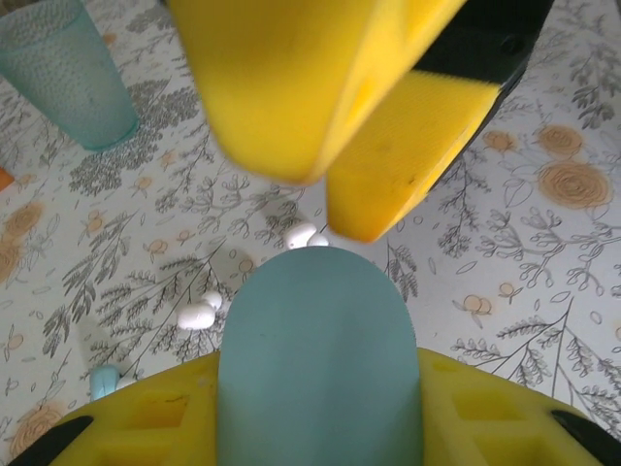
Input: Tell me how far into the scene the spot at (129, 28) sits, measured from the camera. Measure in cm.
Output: 47.0
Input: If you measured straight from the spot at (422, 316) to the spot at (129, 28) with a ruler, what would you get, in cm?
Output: 49.7
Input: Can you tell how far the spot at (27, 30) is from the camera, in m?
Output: 0.280
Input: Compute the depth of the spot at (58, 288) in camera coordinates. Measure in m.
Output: 0.249
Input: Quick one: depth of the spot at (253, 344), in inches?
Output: 2.9
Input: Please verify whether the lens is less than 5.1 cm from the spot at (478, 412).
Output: No
